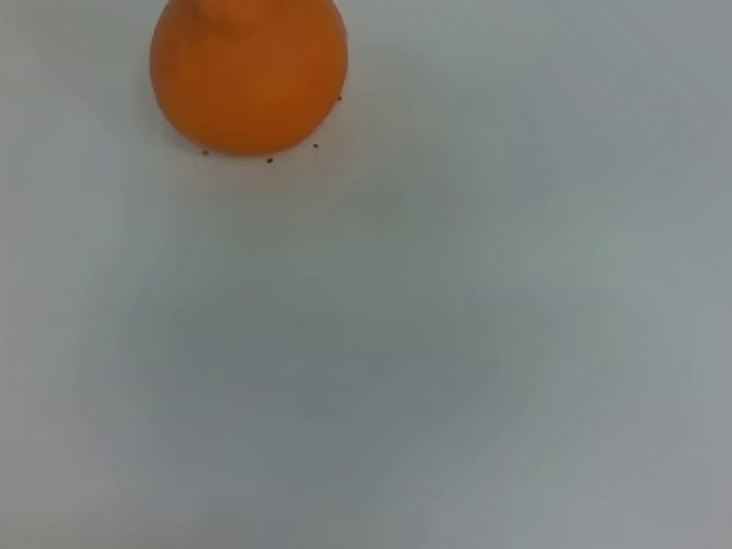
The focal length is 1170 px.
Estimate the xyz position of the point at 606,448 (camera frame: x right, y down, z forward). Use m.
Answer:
(0.083, 0.060, 0.411)

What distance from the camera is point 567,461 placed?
1.340ft

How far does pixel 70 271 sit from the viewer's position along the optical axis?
464 mm

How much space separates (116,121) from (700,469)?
28.2 cm

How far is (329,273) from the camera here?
18.14 inches

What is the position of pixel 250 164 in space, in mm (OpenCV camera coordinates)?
(-49, -47, 497)

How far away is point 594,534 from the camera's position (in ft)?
1.287

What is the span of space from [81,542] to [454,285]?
166 mm

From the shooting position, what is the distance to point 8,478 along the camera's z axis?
40.9 centimetres

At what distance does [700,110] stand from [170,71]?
22.8cm

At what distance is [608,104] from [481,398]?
16.2cm

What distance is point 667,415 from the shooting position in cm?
41.8

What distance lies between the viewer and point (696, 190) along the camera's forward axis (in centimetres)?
48.1

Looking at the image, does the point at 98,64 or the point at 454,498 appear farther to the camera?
the point at 98,64

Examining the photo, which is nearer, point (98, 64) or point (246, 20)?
point (246, 20)

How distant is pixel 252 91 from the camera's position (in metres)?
0.462

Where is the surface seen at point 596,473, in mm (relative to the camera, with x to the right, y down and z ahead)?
(78, 67, 406)

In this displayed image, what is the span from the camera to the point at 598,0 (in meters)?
0.557

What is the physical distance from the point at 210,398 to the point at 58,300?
7.7cm

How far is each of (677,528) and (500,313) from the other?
0.329 feet

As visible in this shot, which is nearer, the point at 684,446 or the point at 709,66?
the point at 684,446
